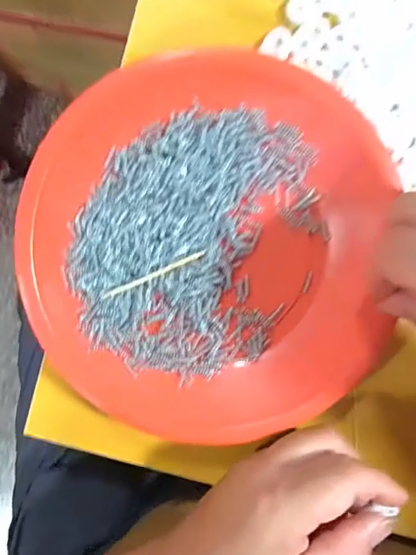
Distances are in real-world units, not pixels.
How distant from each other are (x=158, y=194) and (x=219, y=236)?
40mm

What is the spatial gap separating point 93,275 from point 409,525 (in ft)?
0.780

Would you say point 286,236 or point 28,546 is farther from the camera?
point 28,546

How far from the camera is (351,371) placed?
0.733ft

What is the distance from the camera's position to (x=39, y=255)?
0.213 meters

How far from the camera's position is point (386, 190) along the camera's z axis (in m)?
0.210

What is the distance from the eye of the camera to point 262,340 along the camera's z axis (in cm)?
23.7

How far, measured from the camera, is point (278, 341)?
23.9cm

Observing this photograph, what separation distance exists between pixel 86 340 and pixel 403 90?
8.51 inches

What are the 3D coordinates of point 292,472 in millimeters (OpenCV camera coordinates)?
(40, 91, 196)

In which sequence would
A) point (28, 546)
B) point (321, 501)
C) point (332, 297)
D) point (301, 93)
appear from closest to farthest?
1. point (321, 501)
2. point (301, 93)
3. point (332, 297)
4. point (28, 546)

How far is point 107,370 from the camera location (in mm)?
224

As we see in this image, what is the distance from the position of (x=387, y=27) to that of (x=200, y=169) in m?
0.126

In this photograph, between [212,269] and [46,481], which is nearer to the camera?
[212,269]

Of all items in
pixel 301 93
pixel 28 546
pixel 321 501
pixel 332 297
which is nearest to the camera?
pixel 321 501

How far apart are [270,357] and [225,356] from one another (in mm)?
26

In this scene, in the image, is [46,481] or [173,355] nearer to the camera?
[173,355]

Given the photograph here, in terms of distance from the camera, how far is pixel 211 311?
9.15 inches

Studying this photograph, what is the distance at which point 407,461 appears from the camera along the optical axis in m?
0.251

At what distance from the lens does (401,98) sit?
225mm

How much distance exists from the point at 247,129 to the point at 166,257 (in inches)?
3.19

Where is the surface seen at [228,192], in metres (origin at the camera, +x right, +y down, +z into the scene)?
(0.011, -0.046, 0.227)

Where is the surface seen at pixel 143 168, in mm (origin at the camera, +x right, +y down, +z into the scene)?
(-34, -58, 223)
